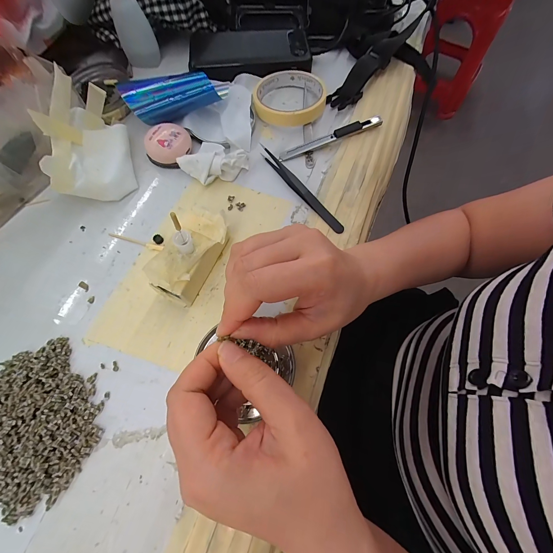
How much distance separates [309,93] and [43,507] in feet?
1.561

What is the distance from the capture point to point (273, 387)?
0.446ft

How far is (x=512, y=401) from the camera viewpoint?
16.9cm

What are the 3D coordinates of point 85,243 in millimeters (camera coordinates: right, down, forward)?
(-187, -32, 255)

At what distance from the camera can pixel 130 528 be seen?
178mm

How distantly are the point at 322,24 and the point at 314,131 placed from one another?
20.9 cm

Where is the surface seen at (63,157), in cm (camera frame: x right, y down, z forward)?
(-20.1, -11.2, 24.5)

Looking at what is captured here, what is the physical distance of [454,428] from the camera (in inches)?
7.57

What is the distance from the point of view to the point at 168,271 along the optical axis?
0.209 meters

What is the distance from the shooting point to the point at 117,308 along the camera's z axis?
23.3 cm

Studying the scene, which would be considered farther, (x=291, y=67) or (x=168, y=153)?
(x=291, y=67)

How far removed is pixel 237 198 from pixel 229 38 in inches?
9.71

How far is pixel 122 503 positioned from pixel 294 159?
0.340m

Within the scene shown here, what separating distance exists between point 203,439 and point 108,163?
282 mm

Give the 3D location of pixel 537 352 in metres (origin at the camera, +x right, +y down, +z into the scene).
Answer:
(0.170, 0.050, 0.169)

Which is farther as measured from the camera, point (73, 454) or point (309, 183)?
point (309, 183)

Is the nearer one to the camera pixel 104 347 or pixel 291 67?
pixel 104 347

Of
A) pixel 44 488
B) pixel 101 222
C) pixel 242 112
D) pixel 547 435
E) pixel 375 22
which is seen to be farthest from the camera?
pixel 375 22

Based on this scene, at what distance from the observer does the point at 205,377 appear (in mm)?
143

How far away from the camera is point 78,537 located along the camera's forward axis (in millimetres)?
175

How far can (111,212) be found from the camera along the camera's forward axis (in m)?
0.268

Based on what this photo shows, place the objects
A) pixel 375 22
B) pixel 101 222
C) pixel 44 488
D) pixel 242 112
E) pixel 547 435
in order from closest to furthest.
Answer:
pixel 547 435 < pixel 44 488 < pixel 101 222 < pixel 242 112 < pixel 375 22

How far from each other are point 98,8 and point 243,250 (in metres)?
0.418
